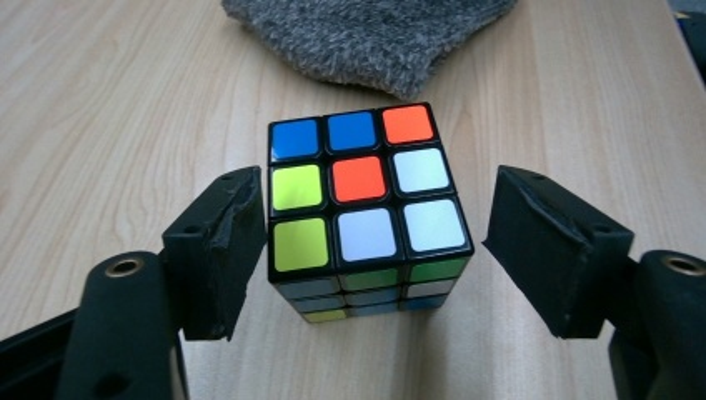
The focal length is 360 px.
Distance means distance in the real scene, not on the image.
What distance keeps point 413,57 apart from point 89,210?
175mm

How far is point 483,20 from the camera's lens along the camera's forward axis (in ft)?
0.66

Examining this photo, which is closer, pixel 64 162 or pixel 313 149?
pixel 313 149

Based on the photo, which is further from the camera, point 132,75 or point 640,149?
point 132,75

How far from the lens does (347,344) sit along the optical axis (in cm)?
13.9

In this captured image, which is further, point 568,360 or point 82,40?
point 82,40

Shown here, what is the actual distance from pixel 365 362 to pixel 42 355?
10.0 cm

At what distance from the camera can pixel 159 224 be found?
172mm

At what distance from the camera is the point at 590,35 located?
8.41 inches

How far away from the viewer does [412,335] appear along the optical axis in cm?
13.9

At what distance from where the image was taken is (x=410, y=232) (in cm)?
9.1

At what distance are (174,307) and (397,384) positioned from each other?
0.09 meters

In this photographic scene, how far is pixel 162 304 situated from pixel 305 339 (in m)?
0.09

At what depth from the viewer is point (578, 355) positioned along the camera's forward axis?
0.13 metres

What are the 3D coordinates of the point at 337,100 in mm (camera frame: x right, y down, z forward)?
(-9, -56, 203)

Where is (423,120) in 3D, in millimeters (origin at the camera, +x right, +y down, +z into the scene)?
(21, -23, 107)

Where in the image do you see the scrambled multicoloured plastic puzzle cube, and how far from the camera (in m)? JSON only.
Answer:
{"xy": [363, 204], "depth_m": 0.096}

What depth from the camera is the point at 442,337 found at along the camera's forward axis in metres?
0.14
